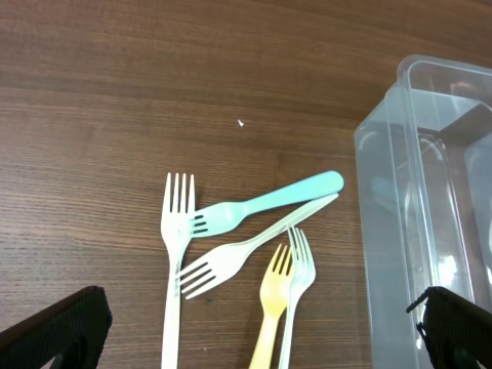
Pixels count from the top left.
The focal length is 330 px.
(1) How far do the fingertips need to slide left or right to match up with the thin white utensil at (216, 267)? Tell me briefly.
Solution: 4.0 cm to the left, roughly.
(2) Work out how far left or right the white fork at (175, 219) is from the claw. Tell me briefly.
Solution: Best guess: 7.4 cm to the left.
(3) Project the fingertip-to-thin white utensil at (216, 267) vector onto the approach axis: how long is it? Tell me briefly.
Solution: 14.2 cm or so.
